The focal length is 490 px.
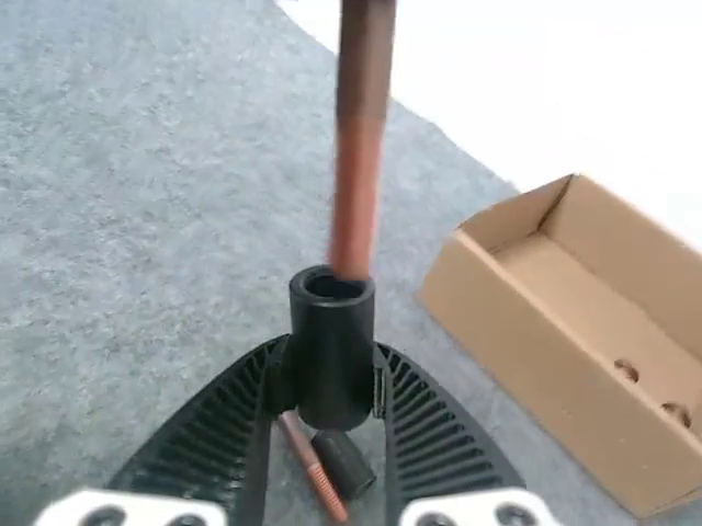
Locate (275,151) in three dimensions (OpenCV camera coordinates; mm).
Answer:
(-74, -97, 429)

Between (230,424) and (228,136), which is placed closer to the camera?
(230,424)

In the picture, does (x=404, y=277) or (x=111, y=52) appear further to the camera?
(x=111, y=52)

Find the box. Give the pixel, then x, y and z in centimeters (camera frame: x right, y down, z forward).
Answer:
(580, 340), at (12.1, 4.3, 27.4)

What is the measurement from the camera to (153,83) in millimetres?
448

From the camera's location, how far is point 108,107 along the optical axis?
0.41 metres

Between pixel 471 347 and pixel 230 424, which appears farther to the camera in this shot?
pixel 471 347

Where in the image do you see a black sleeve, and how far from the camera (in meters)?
(329, 344), 0.115 meters

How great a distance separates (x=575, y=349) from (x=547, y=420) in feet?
0.19

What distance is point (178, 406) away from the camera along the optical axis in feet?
0.83

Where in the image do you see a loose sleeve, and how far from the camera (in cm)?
(347, 467), 24.1 cm

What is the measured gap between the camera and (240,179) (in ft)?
1.28

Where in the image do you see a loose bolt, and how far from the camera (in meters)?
(312, 473), 0.241 meters

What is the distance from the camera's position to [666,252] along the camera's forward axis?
0.40 m

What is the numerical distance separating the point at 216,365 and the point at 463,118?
380mm

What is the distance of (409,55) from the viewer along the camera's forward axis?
546mm

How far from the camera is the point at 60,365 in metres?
0.25

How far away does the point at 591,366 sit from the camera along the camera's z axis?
27.0cm

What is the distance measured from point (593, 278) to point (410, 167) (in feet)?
0.63

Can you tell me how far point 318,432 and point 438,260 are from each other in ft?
0.45

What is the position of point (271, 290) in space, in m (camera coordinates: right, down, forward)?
(-0.058, 0.018, 0.321)
